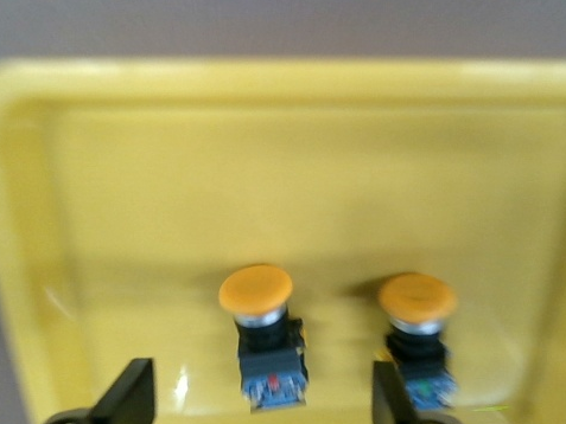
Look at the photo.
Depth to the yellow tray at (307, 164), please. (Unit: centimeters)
Depth: 23.7 centimeters.

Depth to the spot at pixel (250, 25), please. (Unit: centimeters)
Depth: 21.3 centimeters.

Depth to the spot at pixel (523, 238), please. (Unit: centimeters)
Depth: 25.5 centimeters.

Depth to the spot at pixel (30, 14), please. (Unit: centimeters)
Depth: 21.0 centimeters.

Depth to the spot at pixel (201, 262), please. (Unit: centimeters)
Depth: 25.6 centimeters.

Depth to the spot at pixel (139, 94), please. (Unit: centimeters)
Depth: 20.3 centimeters.

